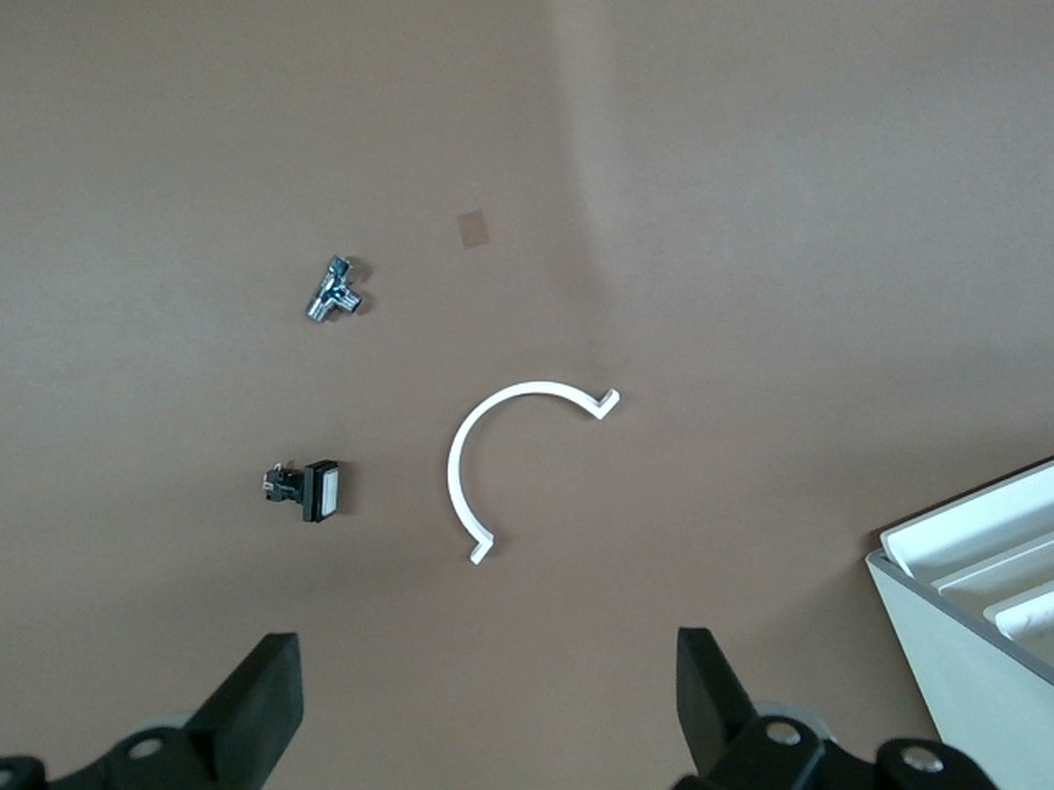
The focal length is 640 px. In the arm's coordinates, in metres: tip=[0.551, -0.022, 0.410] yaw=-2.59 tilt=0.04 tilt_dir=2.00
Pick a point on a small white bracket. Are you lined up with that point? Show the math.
Small white bracket: pixel (532, 387)
Where the gripper would land: (523, 412)
Gap right in the image ≈ 0.009 m
Gap up in the image ≈ 0.023 m
Image right, in the arm's axes = (cos(yaw), sin(yaw)) = (cos(-2.59), sin(-2.59)) = (-0.852, -0.524)
Image up, in the arm's axes = (-sin(yaw), cos(yaw)) = (0.524, -0.852)
Move = gap right × image right + gap up × image up = 0.009 × (-0.852, -0.524) + 0.023 × (0.524, -0.852) = (0.004, -0.024) m
New position = tip + move = (0.551, -0.022) + (0.004, -0.024) = (0.555, -0.046) m
Length of the move = √(0.004² + (-0.024)²) = 0.024 m
Lined up (within 0.02 m)? 0.024 ≥ 0.02, so no
